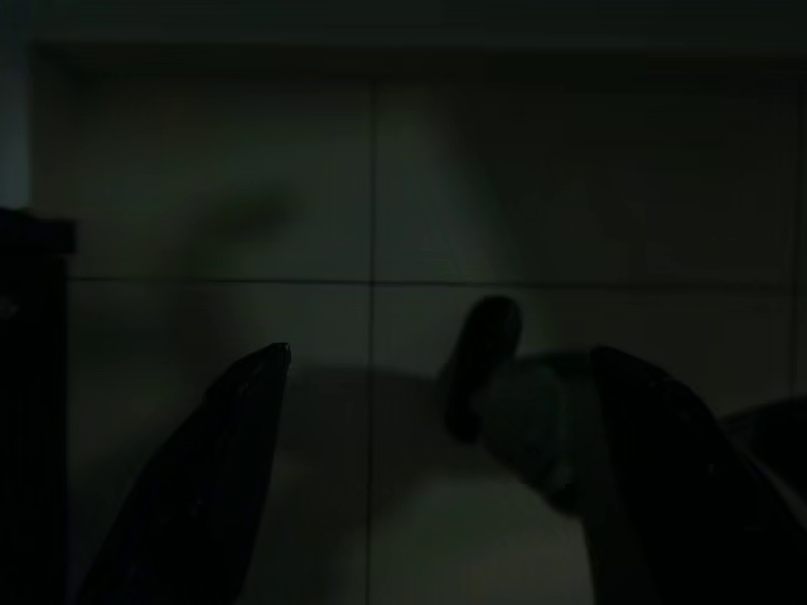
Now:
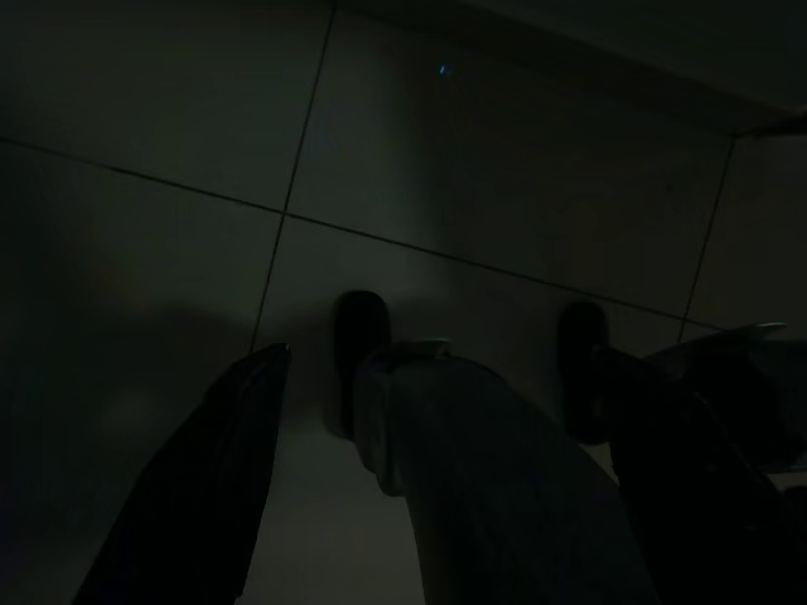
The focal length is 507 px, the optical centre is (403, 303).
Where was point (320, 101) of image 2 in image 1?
[382, 170]
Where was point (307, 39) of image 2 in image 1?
[356, 117]
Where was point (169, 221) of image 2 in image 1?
[273, 315]
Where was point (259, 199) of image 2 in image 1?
[347, 275]
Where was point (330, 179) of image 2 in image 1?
[408, 240]
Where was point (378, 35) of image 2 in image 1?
[420, 95]
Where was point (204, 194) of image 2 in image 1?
[298, 283]
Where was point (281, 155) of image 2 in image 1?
[358, 230]
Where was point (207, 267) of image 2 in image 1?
[316, 348]
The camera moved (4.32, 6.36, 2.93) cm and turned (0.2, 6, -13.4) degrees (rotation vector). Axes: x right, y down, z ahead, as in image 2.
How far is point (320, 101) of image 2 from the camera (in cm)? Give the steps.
Match in image 1: (382, 170)
Lens distortion: small
Corrected for the turn = (382, 170) rotated by (-0.2, -6, 13.4) degrees = (360, 164)
Parallax in y = 164 − 101 = 63 px
Pixels from centre = 164 − 303 = -139 px
Depth = (focal length × move down − pixels from centre × move ahead) ÷ parallax = (507 × 6.36 − (-139) × 2.93) ÷ 63 = (3224.52 − (-407.27)) ÷ 63 = 3631.79 ÷ 63 = 57.6 cm
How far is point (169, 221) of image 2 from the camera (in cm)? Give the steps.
Match in image 1: (273, 315)
Lens distortion: small
Corrected for the turn = (273, 315) rotated by (-0.2, -6, 13.4) degrees = (216, 279)
Parallax in y = 279 − 221 = 58 px
Pixels from centre = 279 − 303 = -24 px
Depth = (focal length × move down − pixels from centre × move ahead) ÷ parallax = (507 × 6.36 − (-24) × 2.93) ÷ 58 = (3224.52 − (-70.32)) ÷ 58 = 3294.84 ÷ 58 = 56.8 cm
